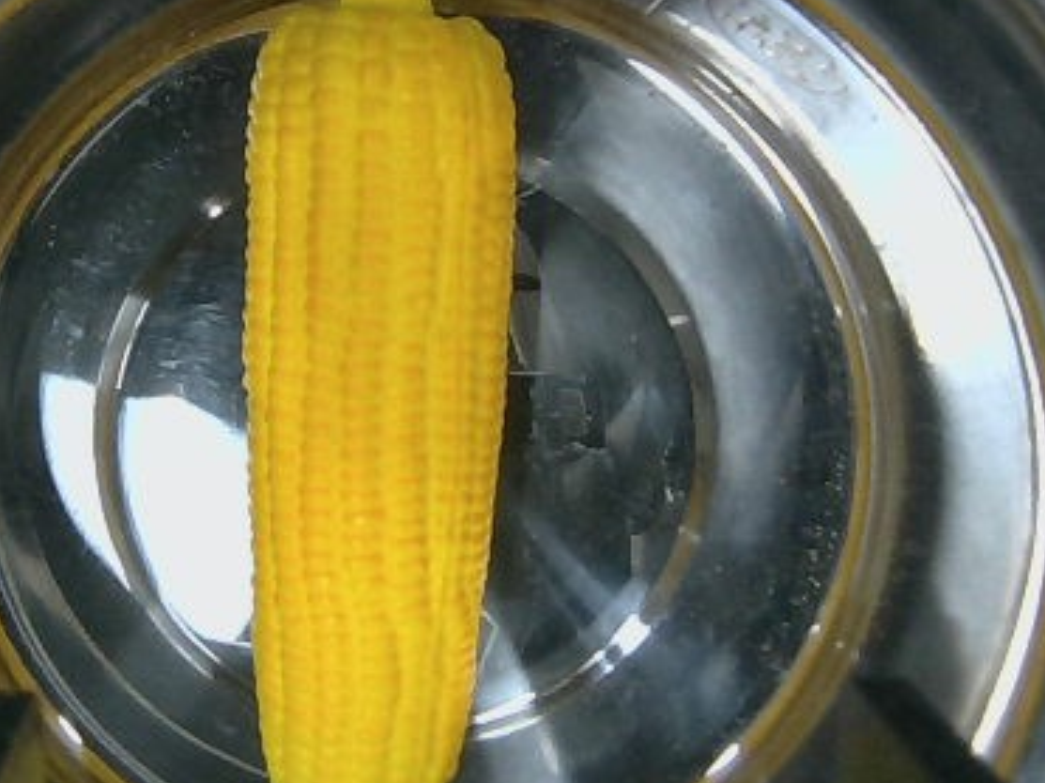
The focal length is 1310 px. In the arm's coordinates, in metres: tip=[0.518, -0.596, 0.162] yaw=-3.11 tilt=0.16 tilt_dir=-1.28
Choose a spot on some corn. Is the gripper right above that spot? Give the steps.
Corn: pixel (381, 122)
Spot straight below the gripper: (424, 592)
Error right in the picture ≈ -0.005 m
Error up in the picture ≈ 0.082 m
Picture right, in the arm's axes = (cos(yaw), sin(yaw)) = (cos(-3.11), sin(-3.11)) = (-1.000, -0.032)
Picture up, in the arm's axes = (-sin(yaw), cos(yaw)) = (0.032, -1.000)
Move = error right * picture right + error up * picture up = -0.005 * (-1.000, -0.032) + 0.082 * (0.032, -1.000) = (0.008, -0.082) m
Target = tip + move = (0.518, -0.596) + (0.008, -0.082) = (0.526, -0.678) m
Distance to move = sqrt(0.008^2 + (-0.082)^2) = 0.082 m
Lined up (within 0.02 m)? 0.082 >= 0.02, so no
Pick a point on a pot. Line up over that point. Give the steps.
Pot: pixel (871, 395)
Spot straight below the gripper: (424, 592)
Error right in the picture ≈ 0.083 m
Error up in the picture ≈ 0.032 m
Picture right, in the arm's axes = (cos(yaw), sin(yaw)) = (cos(-3.11), sin(-3.11)) = (-1.000, -0.032)
Picture up, in the arm's axes = (-sin(yaw), cos(yaw)) = (0.032, -1.000)
Move = error right * picture right + error up * picture up = 0.083 * (-1.000, -0.032) + 0.032 * (0.032, -1.000) = (-0.082, -0.035) m
Target = tip + move = (0.518, -0.596) + (-0.082, -0.035) = (0.436, -0.631) m
Distance to move = sqrt((-0.082)^2 + (-0.035)^2) = 0.089 m
Lined up to begin with (within 0.02 m)? 0.089 >= 0.02, so no
